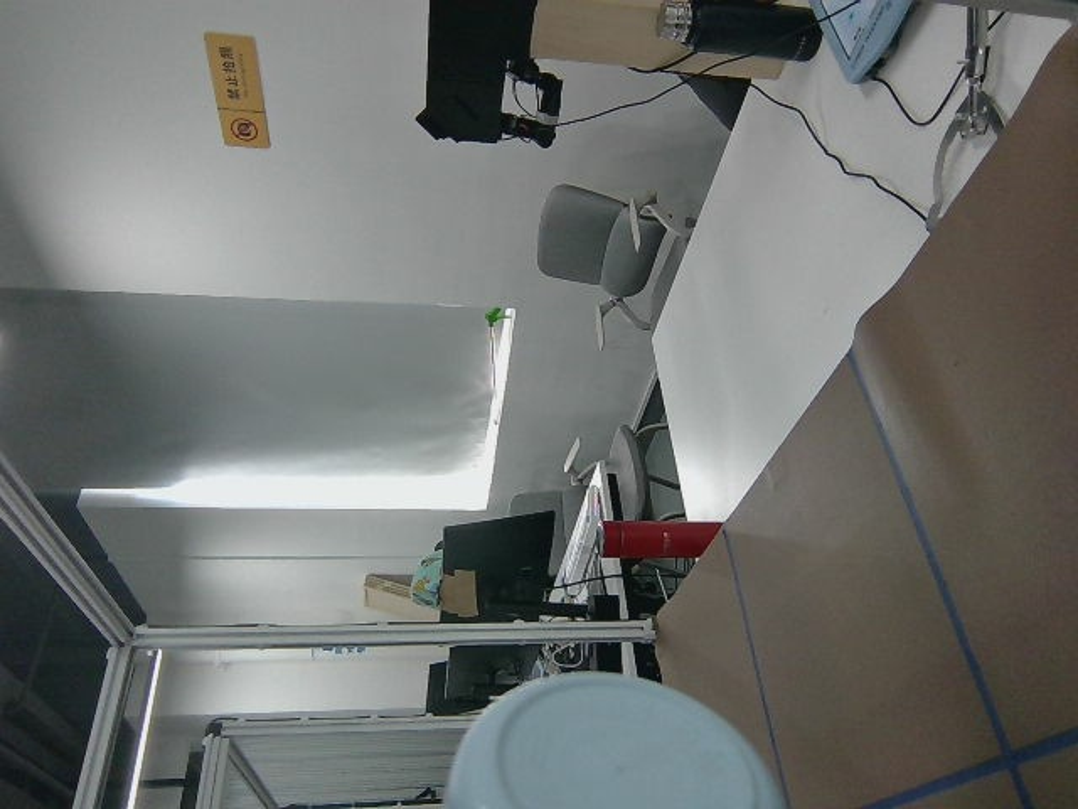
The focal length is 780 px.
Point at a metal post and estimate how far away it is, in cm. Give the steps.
Pixel: (208, 639)
Endpoints: (133, 639), (654, 630)
Size in pixels = √((654 − 133)² + (639 − 630)²) = 521 px
Real size ≈ 89.5 cm
Depth = focal length × real size ÷ size in pixels = 780 × 89.5 ÷ 521 = 134.0 cm
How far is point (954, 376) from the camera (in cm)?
65.2
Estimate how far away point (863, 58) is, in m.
0.93
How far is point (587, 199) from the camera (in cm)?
263.6
